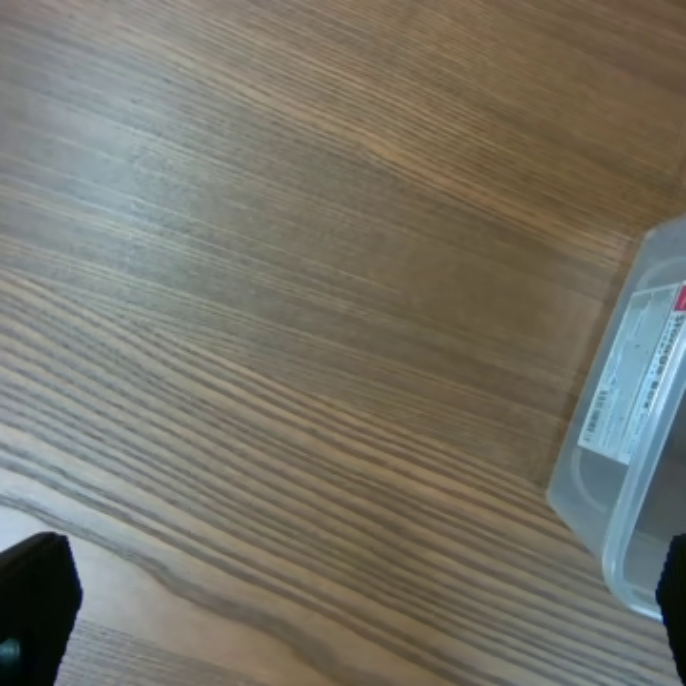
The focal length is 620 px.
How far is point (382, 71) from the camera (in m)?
0.313
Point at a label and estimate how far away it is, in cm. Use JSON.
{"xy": [654, 315], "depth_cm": 26.7}
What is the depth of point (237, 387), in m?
0.314
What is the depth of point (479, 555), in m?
0.328
